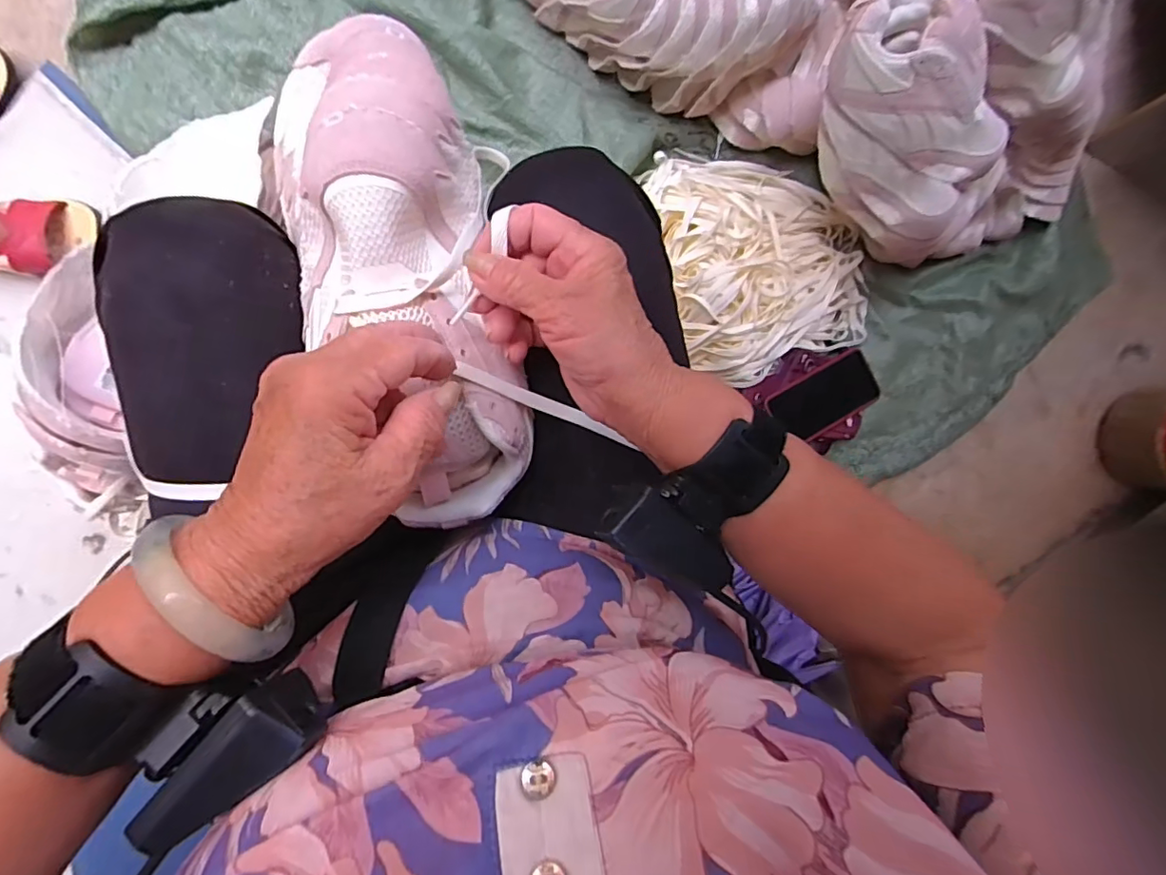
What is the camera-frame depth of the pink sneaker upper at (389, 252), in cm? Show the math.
Edges: (323, 31), (473, 521)
Physical size parallel to the image plane ≈ 28.1 cm
Size in the image = √((473 - 323)² + (521 - 31)²) = 512 px
Focal length ≈ 550 px
Distance = focal length × physical size / size in the image = 550 × 28.1 / 512 = 30.2 cm
